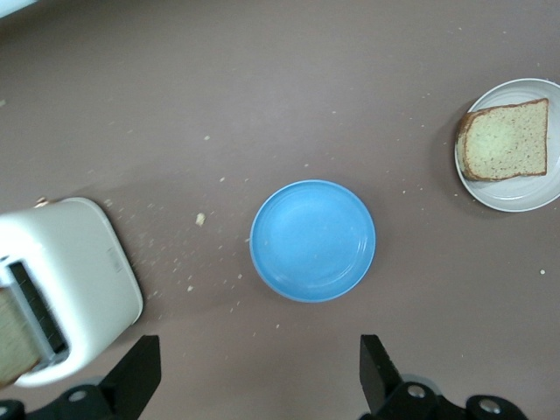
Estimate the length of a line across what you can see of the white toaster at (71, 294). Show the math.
Physical size ≈ 22.7 cm
Opposite edges: (56, 202), (83, 366)
Size in the image = √((83 - 56)² + (366 - 202)²) = 166 px
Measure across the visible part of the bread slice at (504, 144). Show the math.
Physical size ≈ 10.7 cm
Opposite edges: (500, 106), (508, 178)
Size in the image = √((508 - 500)² + (178 - 106)²) = 72 px
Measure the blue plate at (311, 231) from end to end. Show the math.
Physical size ≈ 19.9 cm
Opposite edges: (250, 241), (375, 241)
Size in the image = 375 - 250 = 125 px
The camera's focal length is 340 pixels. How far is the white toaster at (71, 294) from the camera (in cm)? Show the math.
Depth = focal length · physical size / size in the image = 340 · 22.7 / 166 = 46.5 cm
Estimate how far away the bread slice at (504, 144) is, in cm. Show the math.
Depth = focal length · physical size / size in the image = 340 · 10.7 / 72 = 50.5 cm
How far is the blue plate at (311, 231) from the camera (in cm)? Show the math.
Depth = focal length · physical size / size in the image = 340 · 19.9 / 125 = 54.1 cm
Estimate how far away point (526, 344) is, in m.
0.580
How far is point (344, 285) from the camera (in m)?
0.556
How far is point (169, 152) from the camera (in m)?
0.541
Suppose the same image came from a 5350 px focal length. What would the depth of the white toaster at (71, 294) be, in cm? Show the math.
Depth = focal length · physical size / size in the image = 5350 · 22.7 / 166 = 731.6 cm
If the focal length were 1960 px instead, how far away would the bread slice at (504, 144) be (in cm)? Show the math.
Depth = focal length · physical size / size in the image = 1960 · 10.7 / 72 = 291.3 cm
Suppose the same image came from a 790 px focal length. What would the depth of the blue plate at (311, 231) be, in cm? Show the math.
Depth = focal length · physical size / size in the image = 790 · 19.9 / 125 = 125.8 cm
